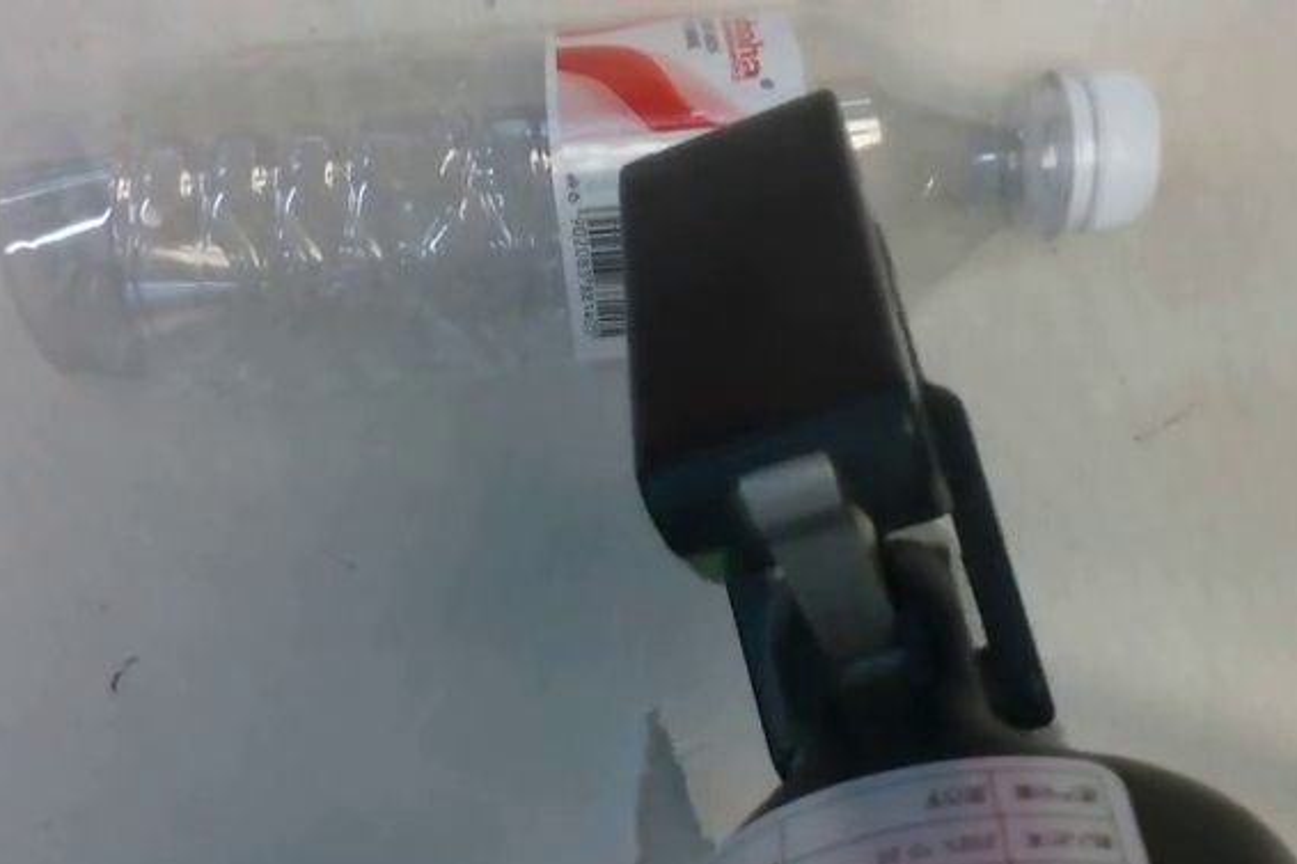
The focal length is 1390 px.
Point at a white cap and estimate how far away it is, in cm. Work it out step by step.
Position in the image: (1110, 104)
Opposite edges: (1109, 71), (1114, 225)
Size in the image = √((1114 − 1109)² + (225 − 71)²) = 154 px
Real size ≈ 3.0 cm
Depth = focal length × real size ÷ size in the image = 1390 × 3.0 ÷ 154 = 27.1 cm
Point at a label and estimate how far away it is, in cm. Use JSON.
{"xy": [635, 90], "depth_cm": 26.0}
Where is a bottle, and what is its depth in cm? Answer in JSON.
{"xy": [376, 211], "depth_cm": 26.4}
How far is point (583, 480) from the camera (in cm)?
37.3
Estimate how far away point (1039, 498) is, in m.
0.387
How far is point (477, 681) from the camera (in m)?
0.415
